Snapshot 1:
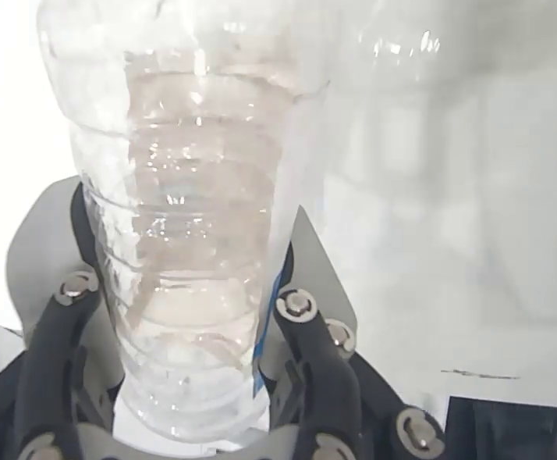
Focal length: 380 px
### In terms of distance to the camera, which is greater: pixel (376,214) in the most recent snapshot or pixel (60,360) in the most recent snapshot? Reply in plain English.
As for pixel (376,214) in the most recent snapshot and pixel (60,360) in the most recent snapshot, the farther away is pixel (376,214) in the most recent snapshot.

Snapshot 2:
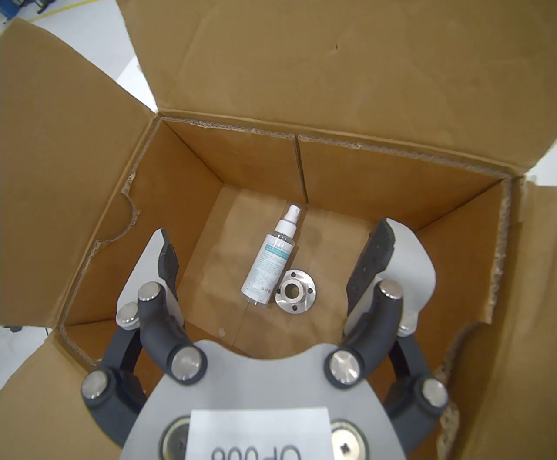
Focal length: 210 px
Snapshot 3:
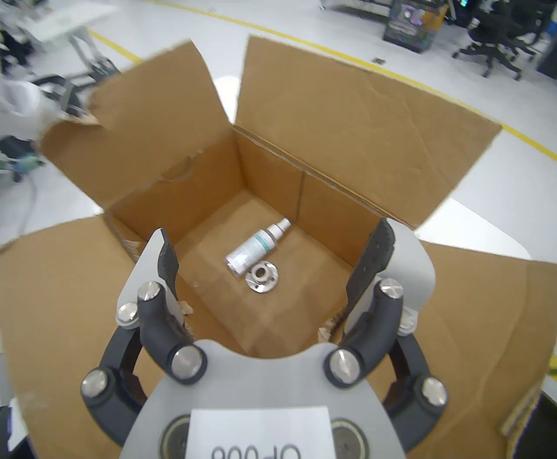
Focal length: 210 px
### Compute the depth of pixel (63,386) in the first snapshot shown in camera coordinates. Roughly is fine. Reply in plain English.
By my estimate, pixel (63,386) in the first snapshot shown is 64 millimetres from the camera.

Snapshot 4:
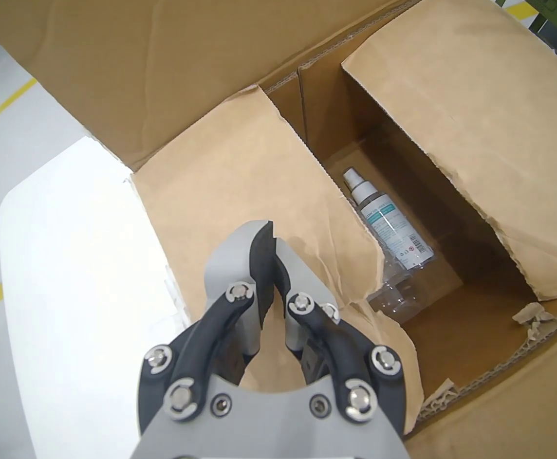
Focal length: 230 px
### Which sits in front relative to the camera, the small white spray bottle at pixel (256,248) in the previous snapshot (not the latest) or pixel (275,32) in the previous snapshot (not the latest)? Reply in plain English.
Looking at the small white spray bottle at pixel (256,248) in the previous snapshot (not the latest) and pixel (275,32) in the previous snapshot (not the latest), what sits nearer the lens is the small white spray bottle at pixel (256,248) in the previous snapshot (not the latest).

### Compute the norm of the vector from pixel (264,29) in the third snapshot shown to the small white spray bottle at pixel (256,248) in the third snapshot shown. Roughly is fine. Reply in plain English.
The distance of pixel (264,29) in the third snapshot shown from the small white spray bottle at pixel (256,248) in the third snapshot shown is about 3131 millimetres.

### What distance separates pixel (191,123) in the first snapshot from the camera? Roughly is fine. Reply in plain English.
Measured from the camera, pixel (191,123) in the first snapshot is 70 millimetres away.

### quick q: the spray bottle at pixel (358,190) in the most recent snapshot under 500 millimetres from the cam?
yes

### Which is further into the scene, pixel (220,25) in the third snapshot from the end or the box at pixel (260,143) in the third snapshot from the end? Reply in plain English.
Comparing pixel (220,25) in the third snapshot from the end with the box at pixel (260,143) in the third snapshot from the end, the object at greater depth is the box at pixel (260,143) in the third snapshot from the end.

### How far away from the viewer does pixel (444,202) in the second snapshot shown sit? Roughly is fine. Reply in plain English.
Pixel (444,202) in the second snapshot shown appears at a camera distance of 171 millimetres.

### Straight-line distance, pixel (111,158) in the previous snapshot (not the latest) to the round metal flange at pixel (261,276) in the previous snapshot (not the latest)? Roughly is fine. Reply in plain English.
Pixel (111,158) in the previous snapshot (not the latest) and the round metal flange at pixel (261,276) in the previous snapshot (not the latest) sit about 271 millimetres from each other.

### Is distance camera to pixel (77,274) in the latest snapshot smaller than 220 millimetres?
no

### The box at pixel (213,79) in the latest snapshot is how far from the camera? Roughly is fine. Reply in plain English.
The camera is separated from the box at pixel (213,79) in the latest snapshot by 165 millimetres.

